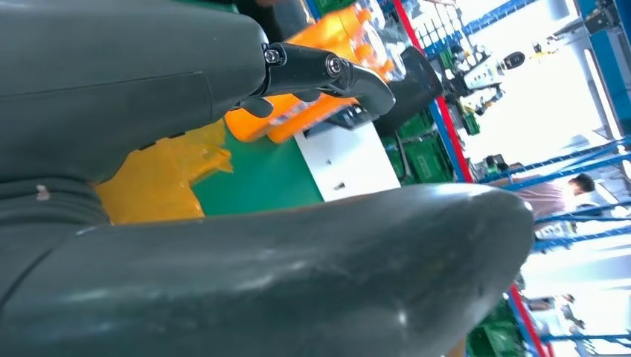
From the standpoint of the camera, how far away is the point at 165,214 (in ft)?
1.399

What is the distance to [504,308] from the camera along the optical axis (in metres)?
2.563

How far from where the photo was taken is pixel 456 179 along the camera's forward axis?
2.587 m
